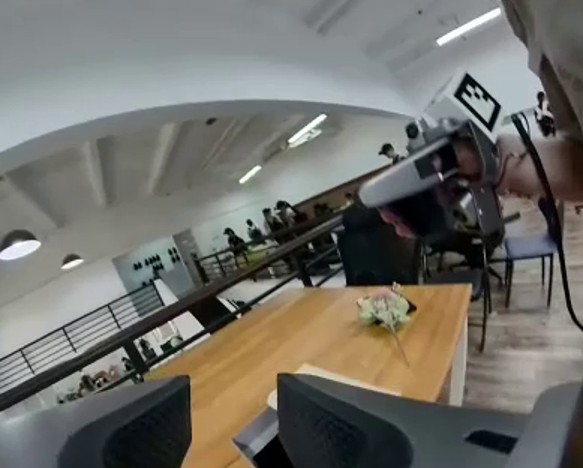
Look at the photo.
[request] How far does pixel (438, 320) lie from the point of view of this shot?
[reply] approx. 608 mm
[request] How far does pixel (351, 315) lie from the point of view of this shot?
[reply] approx. 829 mm
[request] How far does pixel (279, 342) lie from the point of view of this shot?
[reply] approx. 798 mm
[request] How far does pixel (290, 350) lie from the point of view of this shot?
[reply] approx. 731 mm
